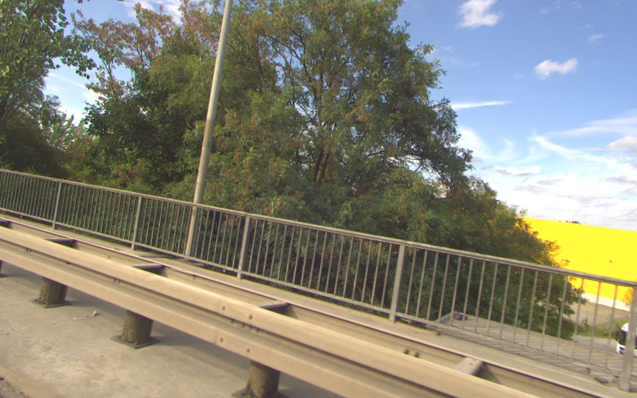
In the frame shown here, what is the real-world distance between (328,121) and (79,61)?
277 inches

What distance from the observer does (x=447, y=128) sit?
1503cm

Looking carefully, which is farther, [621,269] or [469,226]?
[621,269]

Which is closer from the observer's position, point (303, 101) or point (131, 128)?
point (131, 128)

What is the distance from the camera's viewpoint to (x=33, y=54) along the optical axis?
1225 centimetres

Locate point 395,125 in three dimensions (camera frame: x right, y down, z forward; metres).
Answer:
(2.04, -1.85, 11.37)

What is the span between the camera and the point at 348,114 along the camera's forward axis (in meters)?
11.0

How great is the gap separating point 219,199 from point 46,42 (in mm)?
7002

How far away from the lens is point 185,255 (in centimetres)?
723

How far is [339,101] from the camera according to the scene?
36.9 ft

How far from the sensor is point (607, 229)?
77903mm

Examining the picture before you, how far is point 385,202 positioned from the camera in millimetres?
10059

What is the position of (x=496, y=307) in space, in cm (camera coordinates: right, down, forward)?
(453, 264, 1083)

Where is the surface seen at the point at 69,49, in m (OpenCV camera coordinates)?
(-6.89, -4.01, 12.34)

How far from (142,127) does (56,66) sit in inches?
106

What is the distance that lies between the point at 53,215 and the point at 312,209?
5396mm

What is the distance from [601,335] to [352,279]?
1919 inches

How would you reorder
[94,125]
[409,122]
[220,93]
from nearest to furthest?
1. [220,93]
2. [409,122]
3. [94,125]

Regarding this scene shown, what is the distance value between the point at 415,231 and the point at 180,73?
680 cm

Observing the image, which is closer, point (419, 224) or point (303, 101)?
point (419, 224)

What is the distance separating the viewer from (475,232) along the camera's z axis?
12.7m

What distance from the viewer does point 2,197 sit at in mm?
10186

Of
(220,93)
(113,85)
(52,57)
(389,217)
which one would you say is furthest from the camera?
(113,85)
